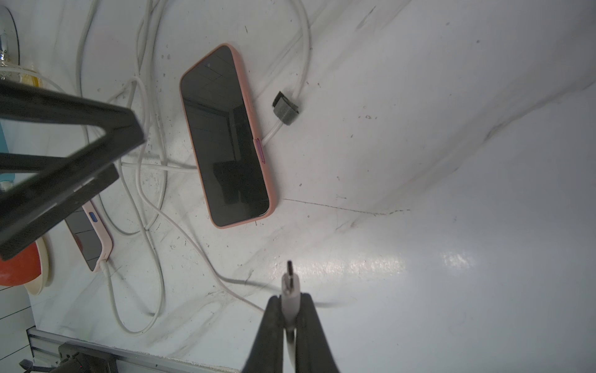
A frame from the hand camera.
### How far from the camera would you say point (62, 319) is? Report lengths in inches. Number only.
16

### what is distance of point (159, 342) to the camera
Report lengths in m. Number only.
0.29

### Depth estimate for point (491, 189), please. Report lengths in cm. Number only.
13

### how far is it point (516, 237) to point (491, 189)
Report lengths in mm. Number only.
30

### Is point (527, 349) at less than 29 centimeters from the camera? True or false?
true

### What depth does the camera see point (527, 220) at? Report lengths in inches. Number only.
5

